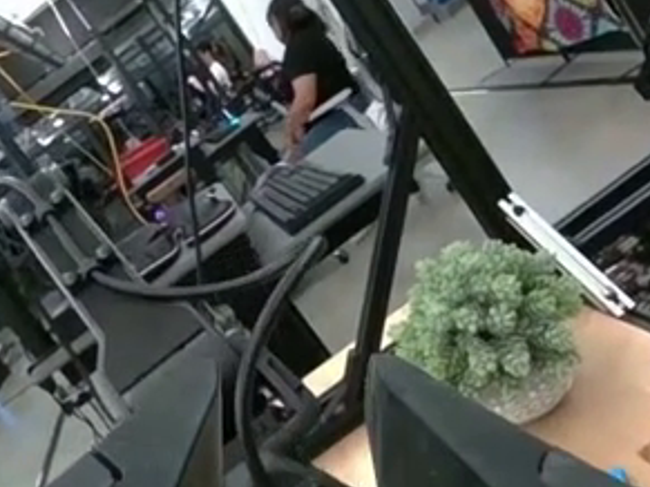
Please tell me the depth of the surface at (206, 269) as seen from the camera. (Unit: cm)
120.2 centimeters

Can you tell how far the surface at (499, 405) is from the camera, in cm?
57.2 centimeters

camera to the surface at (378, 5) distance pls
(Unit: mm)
674 millimeters

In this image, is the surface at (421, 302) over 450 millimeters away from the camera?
Yes

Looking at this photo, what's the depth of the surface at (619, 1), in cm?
355.1 centimeters

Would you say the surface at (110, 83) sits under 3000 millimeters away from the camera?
No

